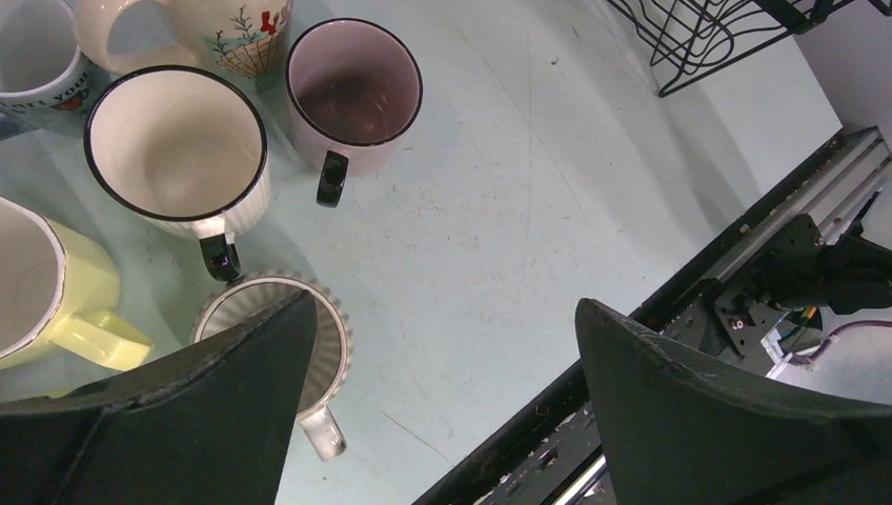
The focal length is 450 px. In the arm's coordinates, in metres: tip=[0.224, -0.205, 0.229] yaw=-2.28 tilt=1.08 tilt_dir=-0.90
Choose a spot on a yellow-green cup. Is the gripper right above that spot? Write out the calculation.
Yellow-green cup: at (60, 283)
Where the gripper would land: (355, 323)
Gap right in the image ≈ -0.148 m
Gap up in the image ≈ 0.015 m
Image right, in the arm's axes = (cos(yaw), sin(yaw)) = (cos(-2.28), sin(-2.28)) = (-0.651, -0.759)
Image up, in the arm's axes = (-sin(yaw), cos(yaw)) = (0.759, -0.651)
Move = gap right × image right + gap up × image up = -0.148 × (-0.651, -0.759) + 0.015 × (0.759, -0.651) = (0.108, 0.103) m
New position = tip + move = (0.224, -0.205) + (0.108, 0.103) = (0.332, -0.102) m
Distance to move = √(0.108² + 0.103²) = 0.149 m
Lined up (within 0.02 m)? 0.149 ≥ 0.02, so no
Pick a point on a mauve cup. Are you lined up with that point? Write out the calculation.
Mauve cup: at (355, 74)
Where the gripper would land: (355, 323)
Gap right in the image ≈ -0.011 m
Gap up in the image ≈ 0.187 m
Image right, in the arm's axes = (cos(yaw), sin(yaw)) = (cos(-2.28), sin(-2.28)) = (-0.651, -0.759)
Image up, in the arm's axes = (-sin(yaw), cos(yaw)) = (0.759, -0.651)
Move = gap right × image right + gap up × image up = -0.011 × (-0.651, -0.759) + 0.187 × (0.759, -0.651) = (0.149, -0.113) m
New position = tip + move = (0.224, -0.205) + (0.149, -0.113) = (0.373, -0.318) m
Distance to move = √(0.149² + (-0.113)²) = 0.187 m
Lined up (within 0.02 m)? 0.187 ≥ 0.02, so no
